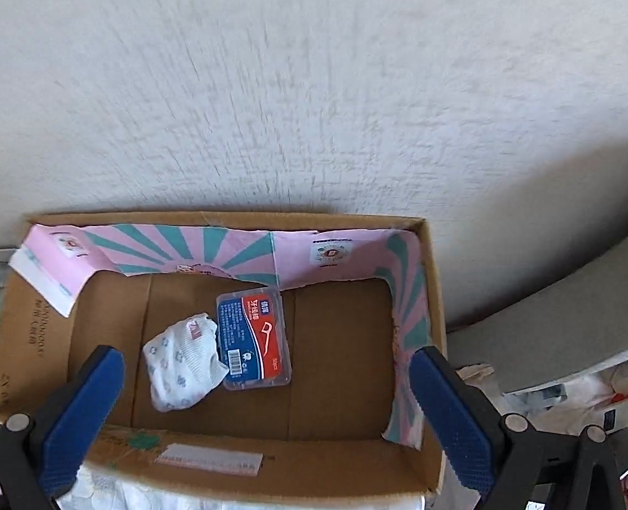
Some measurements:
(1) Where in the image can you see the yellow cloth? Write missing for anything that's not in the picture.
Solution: missing
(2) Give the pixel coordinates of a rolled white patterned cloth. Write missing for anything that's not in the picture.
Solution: (182, 368)
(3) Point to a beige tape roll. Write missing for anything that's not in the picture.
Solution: missing
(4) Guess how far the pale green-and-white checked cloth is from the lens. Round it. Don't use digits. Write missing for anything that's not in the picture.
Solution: missing
